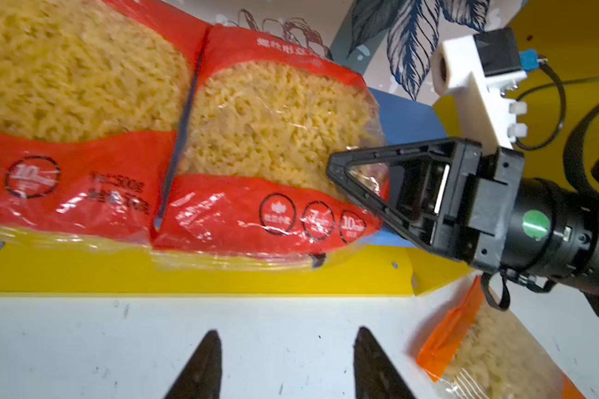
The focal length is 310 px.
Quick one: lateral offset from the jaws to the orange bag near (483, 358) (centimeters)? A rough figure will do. Looks like 22 cm to the right.
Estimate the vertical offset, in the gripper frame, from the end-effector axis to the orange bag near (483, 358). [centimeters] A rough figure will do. The orange bag near (483, 358) is 26 cm down.
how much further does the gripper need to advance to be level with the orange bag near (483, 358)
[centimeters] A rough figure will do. About 16 cm along the axis.
